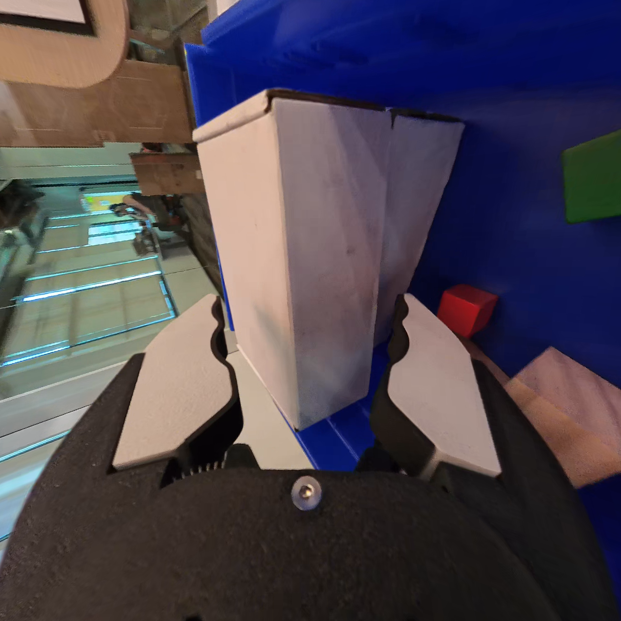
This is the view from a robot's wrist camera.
Point column 49, row 383 — depth (centimeters)? Round it.

267

point column 336, row 200 vs point column 189, row 369, which is further away

point column 336, row 200

Estimate the camera's range to point column 381, row 324. In centimeters, please. Round it.

20

Distance of point column 381, row 324 relative to point column 56, row 163 (centimeters)? Round it.

611

distance from camera to point column 551, row 20 (centimeters)? Round it.

6

